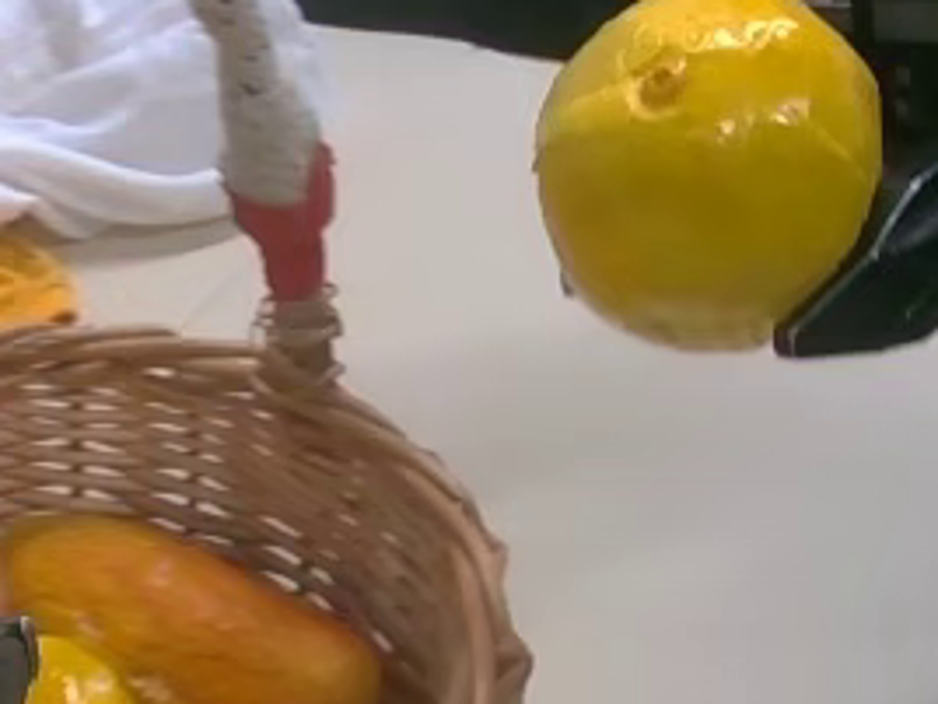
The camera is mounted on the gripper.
**Question:** Compared with the spot now at the image centre, does the lemon slip out of the picture later or earlier when the camera turns left?
**Answer:** earlier

**Question:** If this photo were rotated 180 degrees, would the lemon end up right of centre?
**Answer:** no

